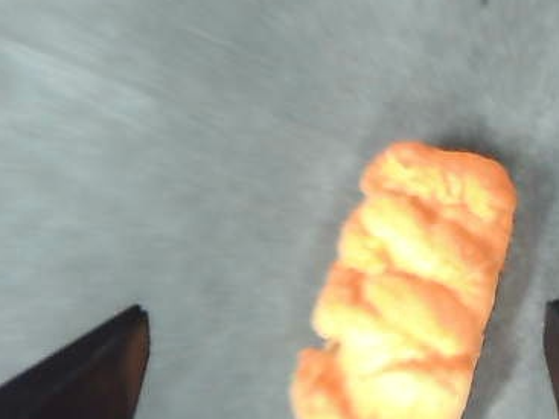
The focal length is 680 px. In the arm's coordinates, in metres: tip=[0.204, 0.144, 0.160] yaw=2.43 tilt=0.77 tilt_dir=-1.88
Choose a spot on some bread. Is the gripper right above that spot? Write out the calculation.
Bread: at (407, 300)
Where the gripper would land: (464, 358)
Offset right in the picture ≈ -0.016 m
Offset up in the picture ≈ 0.017 m
Picture right, in the arm's axes = (cos(yaw), sin(yaw)) = (cos(2.43), sin(2.43)) = (-0.757, 0.653)
Picture up, in the arm's axes = (-sin(yaw), cos(yaw)) = (-0.653, -0.757)
Move = offset right · picture right + offset up · picture up = -0.016 · (-0.757, 0.653) + 0.017 · (-0.653, -0.757) = (0.001, -0.023) m
Target = tip + move = (0.204, 0.144) + (0.001, -0.023) = (0.205, 0.121) m
Distance to move = √(0.001² + (-0.023)²) = 0.023 m
Lined up (within 0.02 m)? 0.023 ≥ 0.02, so no
